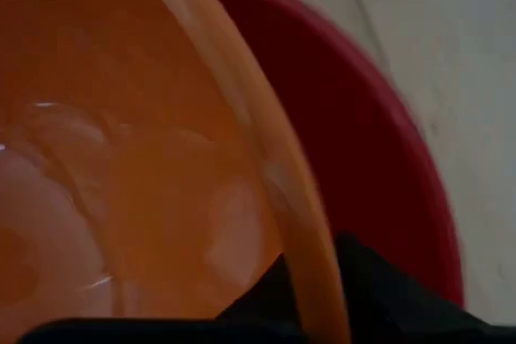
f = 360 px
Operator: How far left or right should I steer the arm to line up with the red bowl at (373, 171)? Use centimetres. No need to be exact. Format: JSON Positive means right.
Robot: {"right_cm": 2}
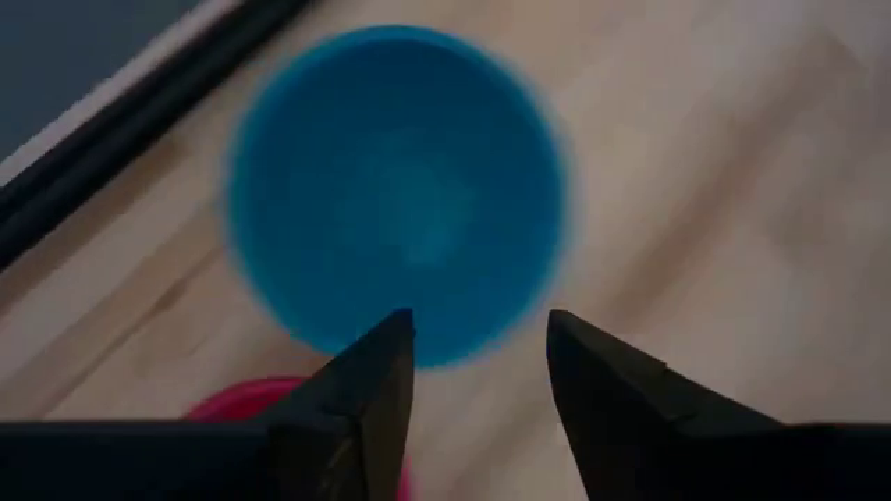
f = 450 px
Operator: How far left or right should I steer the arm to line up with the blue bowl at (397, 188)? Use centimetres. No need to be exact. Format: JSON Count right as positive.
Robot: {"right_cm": -4}
